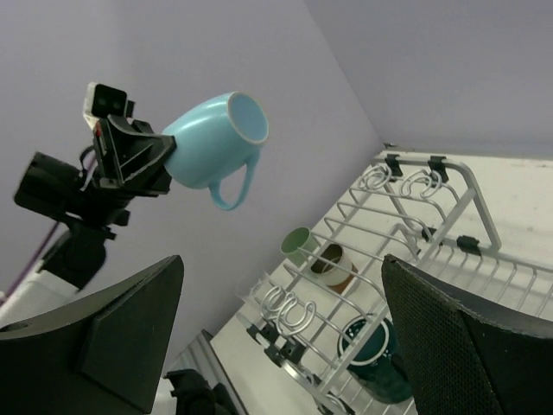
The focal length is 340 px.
In the camera's frame, with x right, y down, z forward, what is the (x, y, z) position of the blue mug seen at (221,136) in centimeters?
(-6.0, -7.4, 33.0)

Identify the cup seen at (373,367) and give its position relative to the camera as x, y, z in centimeters, using the axes x right, y down, z forward.
(10.7, 18.4, 40.0)

